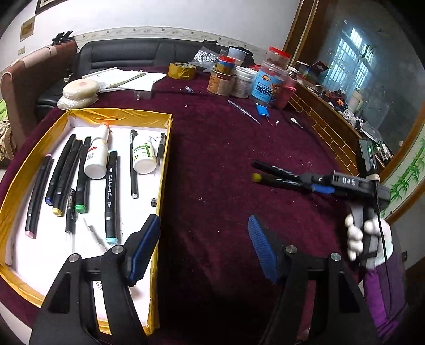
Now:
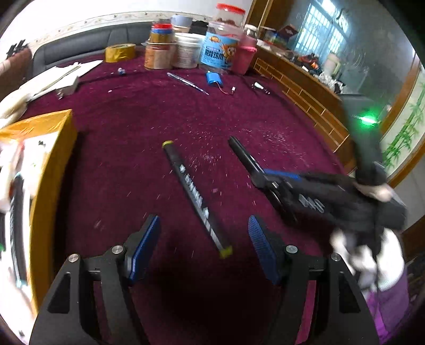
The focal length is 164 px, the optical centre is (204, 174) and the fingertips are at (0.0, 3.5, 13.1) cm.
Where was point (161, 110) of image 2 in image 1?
[231, 132]
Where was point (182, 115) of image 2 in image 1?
[246, 137]
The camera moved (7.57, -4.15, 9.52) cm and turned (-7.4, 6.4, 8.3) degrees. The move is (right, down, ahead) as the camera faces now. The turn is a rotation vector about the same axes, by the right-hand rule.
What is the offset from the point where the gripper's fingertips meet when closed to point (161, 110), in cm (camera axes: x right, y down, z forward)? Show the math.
Match in image 1: (231, 132)
Lens distortion: too large to triangulate
Estimated depth ~ 25.4 cm
Right of the camera ~ -7.1 cm
Down from the camera ~ -10.7 cm
Offset = (right, down, depth) - fingertips = (-7.1, -10.7, 25.4) - (0.0, 3.5, 13.1) = (-7.1, -14.2, 12.3) cm
Between the fingers? no
